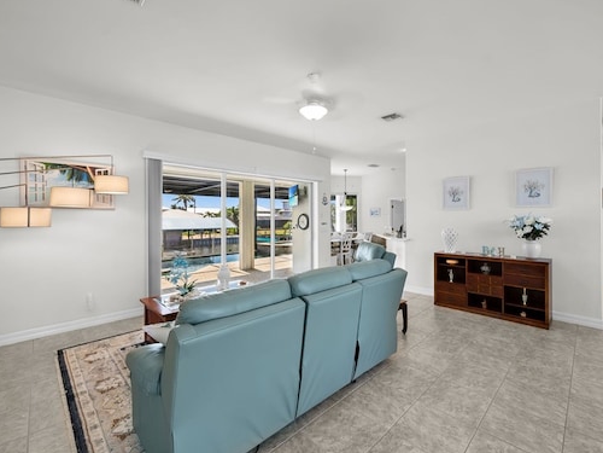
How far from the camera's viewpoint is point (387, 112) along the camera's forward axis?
4.00m

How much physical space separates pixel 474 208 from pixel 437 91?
2055 millimetres

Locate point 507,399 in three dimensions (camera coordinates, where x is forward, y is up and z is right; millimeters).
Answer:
(2104, -1298, 1550)

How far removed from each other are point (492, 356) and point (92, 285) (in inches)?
185

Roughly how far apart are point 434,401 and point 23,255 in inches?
175

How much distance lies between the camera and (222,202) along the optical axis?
554 cm

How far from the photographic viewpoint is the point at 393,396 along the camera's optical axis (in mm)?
2217

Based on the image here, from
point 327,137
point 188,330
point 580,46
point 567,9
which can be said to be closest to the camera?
point 188,330

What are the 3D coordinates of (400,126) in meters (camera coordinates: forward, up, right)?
(4.52, 1.56, 1.56)

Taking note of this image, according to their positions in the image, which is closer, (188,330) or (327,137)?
(188,330)

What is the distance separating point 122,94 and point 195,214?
7.31ft

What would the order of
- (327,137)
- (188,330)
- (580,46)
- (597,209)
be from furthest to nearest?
(327,137)
(597,209)
(580,46)
(188,330)

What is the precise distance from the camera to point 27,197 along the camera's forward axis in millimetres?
3525

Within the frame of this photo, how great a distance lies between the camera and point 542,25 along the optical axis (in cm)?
210

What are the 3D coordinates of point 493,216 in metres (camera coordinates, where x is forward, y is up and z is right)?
(4.23, 0.14, 2.88)

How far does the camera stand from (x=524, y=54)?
8.16 ft

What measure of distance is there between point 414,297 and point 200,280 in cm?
376

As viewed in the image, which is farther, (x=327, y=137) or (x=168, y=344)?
(x=327, y=137)

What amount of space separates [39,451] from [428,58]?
3.99 metres

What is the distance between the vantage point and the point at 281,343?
5.65 ft

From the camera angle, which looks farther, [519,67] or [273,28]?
[519,67]

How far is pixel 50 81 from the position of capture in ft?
10.8

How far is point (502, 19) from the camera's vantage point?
206 cm
